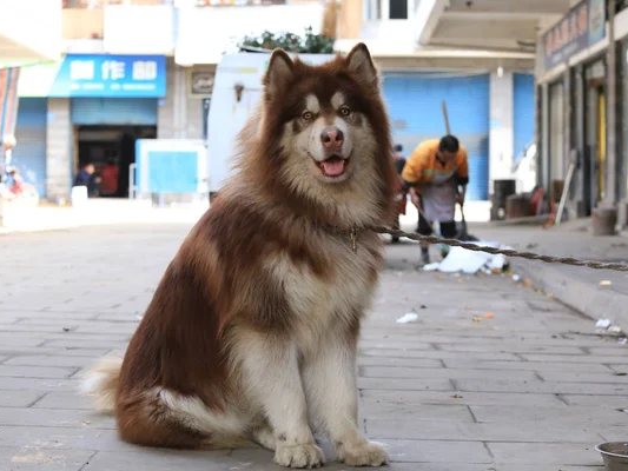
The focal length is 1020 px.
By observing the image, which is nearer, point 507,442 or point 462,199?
point 507,442

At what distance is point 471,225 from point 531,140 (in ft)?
43.5

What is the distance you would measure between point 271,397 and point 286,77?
1.22m

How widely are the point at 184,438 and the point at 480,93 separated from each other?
31709mm

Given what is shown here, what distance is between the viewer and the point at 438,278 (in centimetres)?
1163

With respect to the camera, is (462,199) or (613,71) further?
(613,71)

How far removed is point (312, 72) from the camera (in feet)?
12.9

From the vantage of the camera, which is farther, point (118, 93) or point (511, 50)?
point (118, 93)

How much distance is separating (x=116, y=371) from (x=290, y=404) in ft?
3.46

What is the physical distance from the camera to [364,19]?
32.8m

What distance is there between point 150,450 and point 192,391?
29 centimetres

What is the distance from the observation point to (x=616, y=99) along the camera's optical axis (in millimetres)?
17165

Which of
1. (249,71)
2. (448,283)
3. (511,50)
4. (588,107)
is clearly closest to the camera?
(448,283)

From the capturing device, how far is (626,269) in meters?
4.19

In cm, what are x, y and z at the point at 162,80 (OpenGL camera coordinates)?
(-510, 520, -3433)

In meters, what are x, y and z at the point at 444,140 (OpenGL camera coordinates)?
(1.55, 1.12, -12.13)

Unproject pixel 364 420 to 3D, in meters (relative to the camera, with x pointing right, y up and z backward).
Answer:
(0.22, -0.82, -4.53)

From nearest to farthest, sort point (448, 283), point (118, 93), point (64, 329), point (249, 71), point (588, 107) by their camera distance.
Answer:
point (64, 329) < point (448, 283) < point (249, 71) < point (588, 107) < point (118, 93)

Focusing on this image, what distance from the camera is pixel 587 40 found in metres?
18.4

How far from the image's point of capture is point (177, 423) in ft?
12.6

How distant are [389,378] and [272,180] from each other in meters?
2.10

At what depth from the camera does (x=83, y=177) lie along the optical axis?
1354 inches

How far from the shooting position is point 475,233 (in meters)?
18.3
